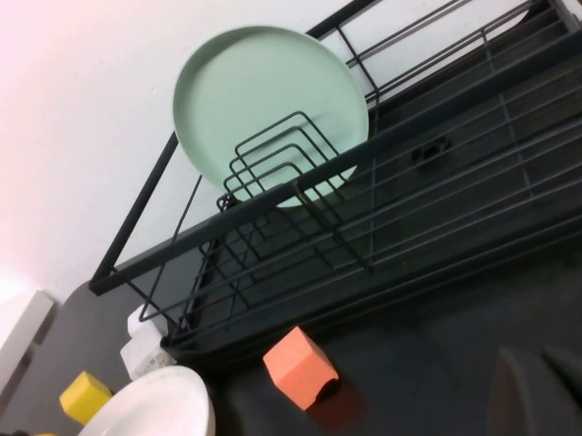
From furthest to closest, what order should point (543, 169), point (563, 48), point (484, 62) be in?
point (484, 62)
point (543, 169)
point (563, 48)

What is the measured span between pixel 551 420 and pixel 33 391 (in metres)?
0.77

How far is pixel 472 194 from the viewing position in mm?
492

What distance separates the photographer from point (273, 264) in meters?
0.59

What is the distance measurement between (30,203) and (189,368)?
16.39 inches

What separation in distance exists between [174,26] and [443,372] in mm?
477

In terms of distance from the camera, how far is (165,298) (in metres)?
0.68

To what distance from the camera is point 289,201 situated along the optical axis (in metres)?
0.62

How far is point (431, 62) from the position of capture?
708 mm

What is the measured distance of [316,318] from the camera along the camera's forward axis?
1.599ft

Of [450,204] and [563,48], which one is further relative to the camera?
[450,204]

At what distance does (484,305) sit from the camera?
16.01 inches

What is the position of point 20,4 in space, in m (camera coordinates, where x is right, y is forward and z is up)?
(-0.293, 0.659, 0.232)

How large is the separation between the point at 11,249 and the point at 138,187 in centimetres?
23.6

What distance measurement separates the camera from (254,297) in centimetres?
56.3

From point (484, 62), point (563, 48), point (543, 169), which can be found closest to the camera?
point (563, 48)

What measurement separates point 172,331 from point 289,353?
18.7 centimetres

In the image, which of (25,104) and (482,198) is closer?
(482,198)

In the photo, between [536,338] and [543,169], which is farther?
[543,169]

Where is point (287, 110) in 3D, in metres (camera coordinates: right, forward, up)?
(-0.003, 0.611, 0.110)

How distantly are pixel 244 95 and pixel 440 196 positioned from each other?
8.82 inches

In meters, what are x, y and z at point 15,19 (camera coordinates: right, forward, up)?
(-0.304, 0.670, 0.219)

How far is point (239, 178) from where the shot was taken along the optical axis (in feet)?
2.07
